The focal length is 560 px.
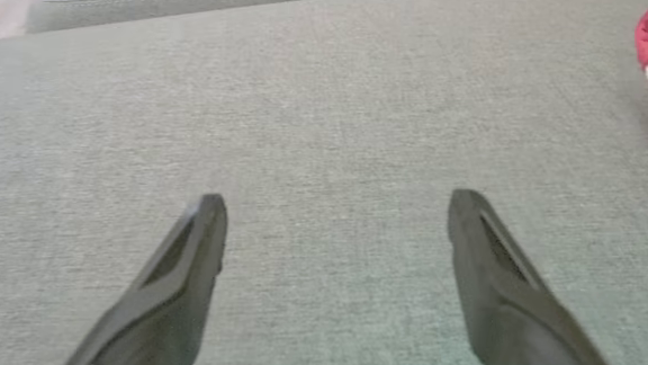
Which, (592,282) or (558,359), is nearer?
(558,359)

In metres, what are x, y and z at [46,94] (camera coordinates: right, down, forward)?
(-0.135, -0.043, 0.269)

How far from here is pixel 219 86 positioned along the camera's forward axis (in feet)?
0.839

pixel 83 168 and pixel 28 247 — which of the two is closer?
pixel 28 247

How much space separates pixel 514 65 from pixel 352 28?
0.299 feet

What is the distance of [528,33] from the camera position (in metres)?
0.277

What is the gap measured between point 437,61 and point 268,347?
0.532ft

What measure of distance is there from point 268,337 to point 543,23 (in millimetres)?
223

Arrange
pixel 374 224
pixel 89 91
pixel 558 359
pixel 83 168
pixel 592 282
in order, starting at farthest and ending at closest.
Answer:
pixel 89 91 > pixel 83 168 > pixel 374 224 > pixel 592 282 > pixel 558 359

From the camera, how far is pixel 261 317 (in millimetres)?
160

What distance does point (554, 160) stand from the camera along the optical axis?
197mm

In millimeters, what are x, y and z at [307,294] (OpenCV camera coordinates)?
(-5, 33, 164)

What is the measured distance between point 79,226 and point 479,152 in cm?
14.5

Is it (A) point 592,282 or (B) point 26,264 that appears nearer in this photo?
(A) point 592,282

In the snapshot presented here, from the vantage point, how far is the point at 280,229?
0.601 feet

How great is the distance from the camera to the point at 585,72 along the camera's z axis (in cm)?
24.0

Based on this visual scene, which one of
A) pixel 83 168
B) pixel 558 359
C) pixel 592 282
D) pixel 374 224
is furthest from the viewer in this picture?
pixel 83 168

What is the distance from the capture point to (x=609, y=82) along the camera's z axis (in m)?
0.233

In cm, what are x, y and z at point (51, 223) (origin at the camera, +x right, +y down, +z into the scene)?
(-9.5, 1.4, 19.5)

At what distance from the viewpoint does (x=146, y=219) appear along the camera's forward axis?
19.2 centimetres

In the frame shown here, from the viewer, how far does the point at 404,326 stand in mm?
154

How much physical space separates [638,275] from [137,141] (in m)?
0.185

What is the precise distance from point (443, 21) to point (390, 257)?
0.173m
